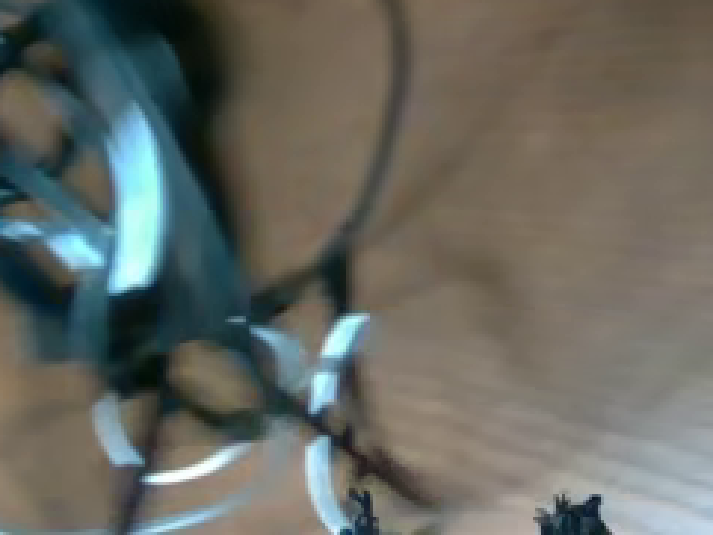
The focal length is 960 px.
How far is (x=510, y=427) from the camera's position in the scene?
0.324 meters

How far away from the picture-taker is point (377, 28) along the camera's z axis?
371 mm

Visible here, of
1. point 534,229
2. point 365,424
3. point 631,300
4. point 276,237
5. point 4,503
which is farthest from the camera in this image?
point 4,503

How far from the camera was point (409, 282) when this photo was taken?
1.164 ft

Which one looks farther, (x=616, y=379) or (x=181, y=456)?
(x=181, y=456)

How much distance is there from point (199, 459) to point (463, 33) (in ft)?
0.700

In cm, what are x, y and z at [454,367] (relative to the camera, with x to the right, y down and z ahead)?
(3.5, 3.6, 34.0)

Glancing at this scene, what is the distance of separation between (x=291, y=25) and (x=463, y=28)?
0.087 m

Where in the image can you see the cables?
(134,181)

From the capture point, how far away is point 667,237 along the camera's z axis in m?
0.291

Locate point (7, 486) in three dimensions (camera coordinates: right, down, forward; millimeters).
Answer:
(-182, 115, 519)

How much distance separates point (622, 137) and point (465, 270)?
0.073m

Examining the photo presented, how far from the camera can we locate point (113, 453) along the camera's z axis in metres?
0.462

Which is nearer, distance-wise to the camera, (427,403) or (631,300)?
(631,300)

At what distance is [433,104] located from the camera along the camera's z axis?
352 mm

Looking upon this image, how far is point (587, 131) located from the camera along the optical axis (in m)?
0.311

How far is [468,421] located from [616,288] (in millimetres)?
73

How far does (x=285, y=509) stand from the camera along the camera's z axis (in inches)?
15.32
